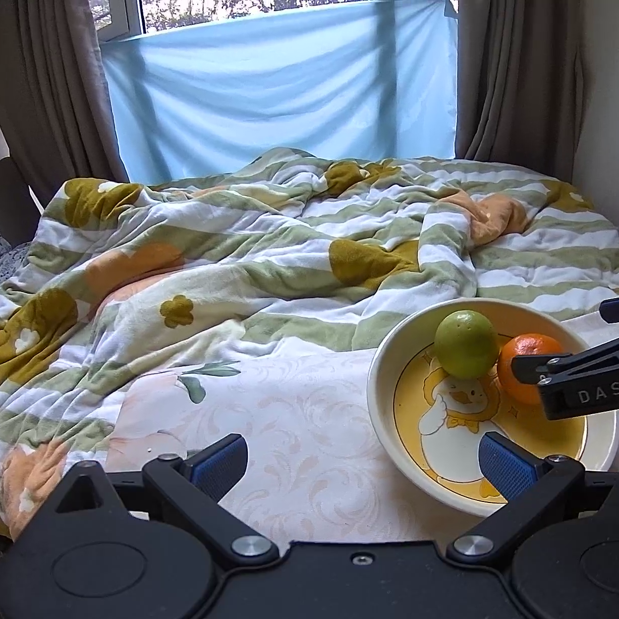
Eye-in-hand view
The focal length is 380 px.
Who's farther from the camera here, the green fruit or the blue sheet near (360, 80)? the blue sheet
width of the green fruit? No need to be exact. ~5 centimetres
